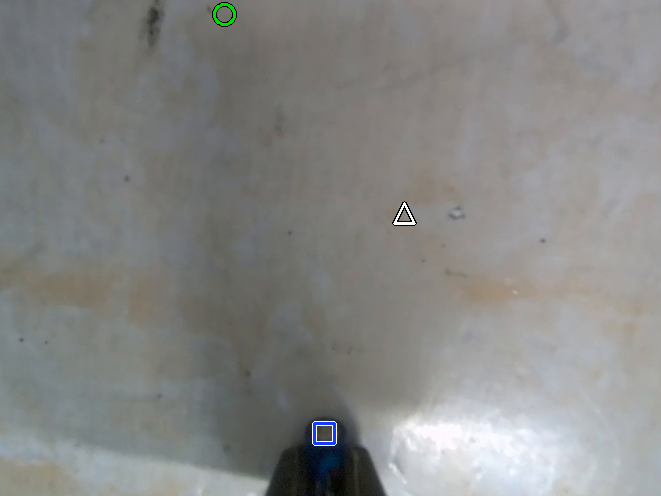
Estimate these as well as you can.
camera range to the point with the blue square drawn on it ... 9.2 centimetres.
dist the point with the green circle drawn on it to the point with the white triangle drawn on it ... 5.2 centimetres.
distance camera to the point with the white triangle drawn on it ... 8.2 centimetres.
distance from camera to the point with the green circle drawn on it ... 7.6 centimetres.
